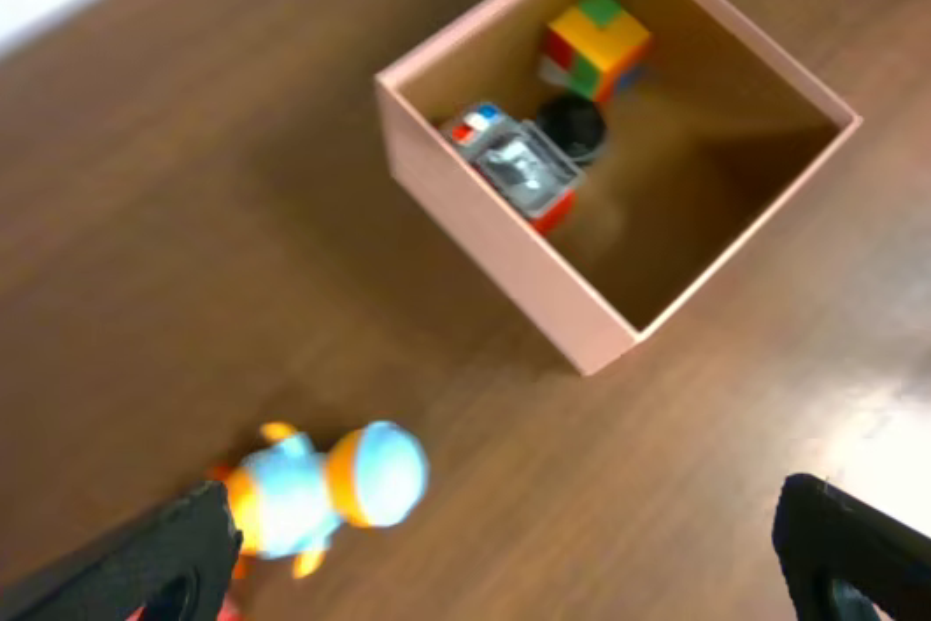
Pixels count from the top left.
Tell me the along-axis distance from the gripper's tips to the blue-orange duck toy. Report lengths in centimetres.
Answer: I'd say 15.1 centimeters.
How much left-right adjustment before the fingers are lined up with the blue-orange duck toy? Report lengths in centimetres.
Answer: Looks like 10.6 centimeters to the left.
